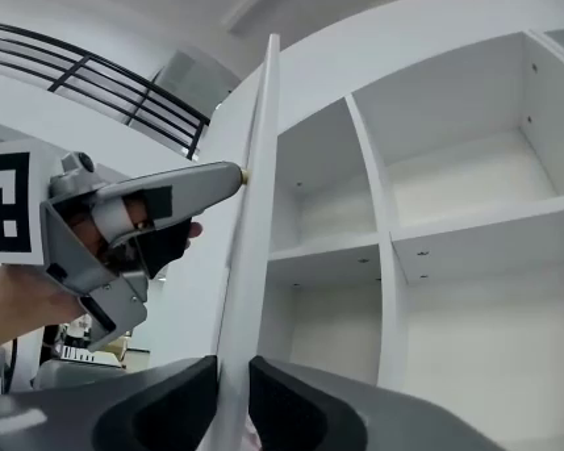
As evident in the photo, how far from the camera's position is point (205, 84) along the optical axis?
3.178 metres

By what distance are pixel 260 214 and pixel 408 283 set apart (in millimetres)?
370

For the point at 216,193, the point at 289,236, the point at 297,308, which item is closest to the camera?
the point at 216,193

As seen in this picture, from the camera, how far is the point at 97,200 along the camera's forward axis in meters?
0.082

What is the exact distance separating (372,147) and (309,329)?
39.9 cm

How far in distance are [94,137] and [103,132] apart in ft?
0.295

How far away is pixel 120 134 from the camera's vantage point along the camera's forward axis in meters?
1.193

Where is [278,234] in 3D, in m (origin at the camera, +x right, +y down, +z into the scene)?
(-0.009, 0.023, 0.518)

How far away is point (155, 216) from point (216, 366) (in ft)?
0.319

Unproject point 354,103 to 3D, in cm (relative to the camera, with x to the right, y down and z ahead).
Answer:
(13.3, -21.6, 34.0)

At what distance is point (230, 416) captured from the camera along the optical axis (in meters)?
0.076

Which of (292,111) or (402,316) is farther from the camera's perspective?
(292,111)

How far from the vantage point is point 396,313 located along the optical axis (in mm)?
187

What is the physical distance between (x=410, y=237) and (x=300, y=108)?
0.827 metres

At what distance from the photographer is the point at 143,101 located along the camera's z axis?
175.1 centimetres

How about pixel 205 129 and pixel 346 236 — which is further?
pixel 205 129

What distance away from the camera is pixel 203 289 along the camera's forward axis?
2.653 ft

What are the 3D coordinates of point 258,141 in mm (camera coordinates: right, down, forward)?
(-16, -62, 146)

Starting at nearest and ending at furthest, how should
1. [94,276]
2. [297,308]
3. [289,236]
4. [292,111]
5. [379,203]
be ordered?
[94,276] → [379,203] → [297,308] → [289,236] → [292,111]

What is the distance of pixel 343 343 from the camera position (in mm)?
385

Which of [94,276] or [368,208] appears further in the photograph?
[368,208]

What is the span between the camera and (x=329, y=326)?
0.423 meters

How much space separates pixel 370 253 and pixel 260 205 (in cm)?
18.8
